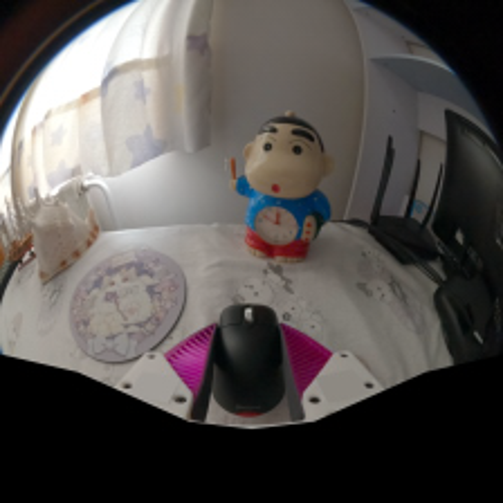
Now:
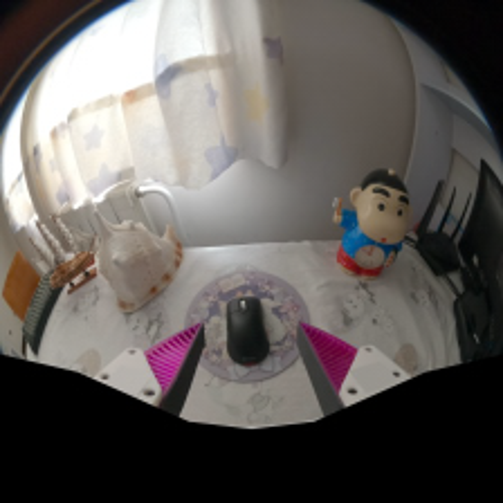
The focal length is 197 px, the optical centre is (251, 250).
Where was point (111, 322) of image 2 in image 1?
[34, 290]
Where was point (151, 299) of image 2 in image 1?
[60, 272]
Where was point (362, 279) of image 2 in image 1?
[275, 261]
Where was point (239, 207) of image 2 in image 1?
[171, 204]
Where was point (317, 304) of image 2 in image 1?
[201, 286]
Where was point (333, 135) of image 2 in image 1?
[265, 121]
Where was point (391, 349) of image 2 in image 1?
hidden
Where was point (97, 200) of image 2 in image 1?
[53, 193]
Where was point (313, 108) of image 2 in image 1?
[242, 96]
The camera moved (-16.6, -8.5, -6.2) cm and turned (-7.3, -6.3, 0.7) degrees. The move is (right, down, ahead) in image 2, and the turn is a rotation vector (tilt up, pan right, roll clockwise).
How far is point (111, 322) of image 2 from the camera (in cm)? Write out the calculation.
Match in image 1: (34, 290)
Lens distortion: too large to triangulate
Estimated depth: about 32.0 cm
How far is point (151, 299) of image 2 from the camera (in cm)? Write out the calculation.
Match in image 1: (60, 272)
Lens distortion: too large to triangulate
Estimated depth: about 36.5 cm
